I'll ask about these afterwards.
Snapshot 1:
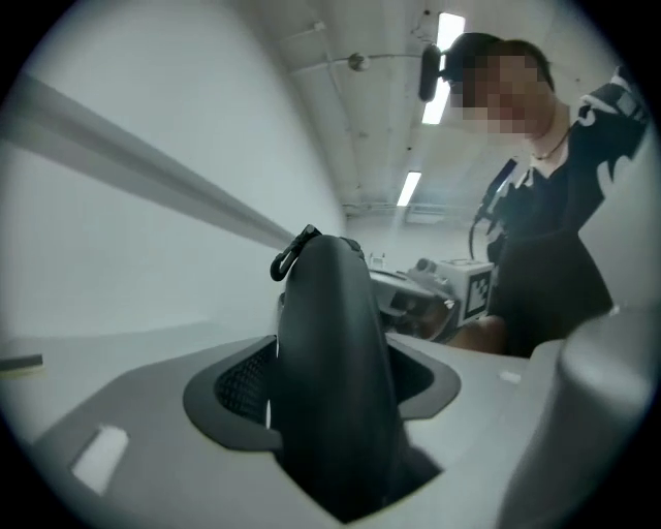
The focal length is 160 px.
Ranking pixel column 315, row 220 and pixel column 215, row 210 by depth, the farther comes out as pixel column 315, row 220.
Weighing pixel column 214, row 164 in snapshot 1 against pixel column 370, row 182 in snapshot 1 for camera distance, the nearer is pixel column 214, row 164 in snapshot 1.
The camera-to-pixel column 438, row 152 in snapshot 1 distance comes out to 6.3 feet.
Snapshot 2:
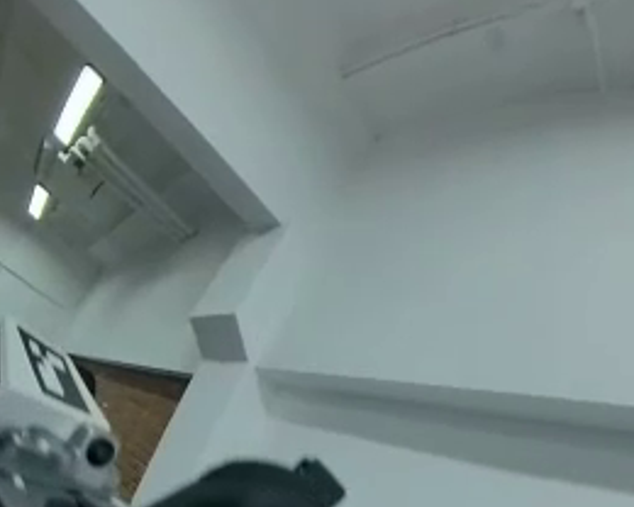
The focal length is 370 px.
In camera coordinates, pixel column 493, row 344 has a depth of 2.9 feet.
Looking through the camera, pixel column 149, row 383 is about 8.0 feet away.
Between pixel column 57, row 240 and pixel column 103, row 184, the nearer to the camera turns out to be pixel column 103, row 184.
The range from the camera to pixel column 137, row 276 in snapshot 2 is 13.4 feet.
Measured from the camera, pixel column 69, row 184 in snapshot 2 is 14.0 feet away.
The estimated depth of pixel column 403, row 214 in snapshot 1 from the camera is 13.2 feet.
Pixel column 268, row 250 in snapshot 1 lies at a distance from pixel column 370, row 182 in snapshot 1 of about 8.8 feet.
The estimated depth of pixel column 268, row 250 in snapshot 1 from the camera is 4.5 feet.
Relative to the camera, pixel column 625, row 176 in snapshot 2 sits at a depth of 3.5 feet.
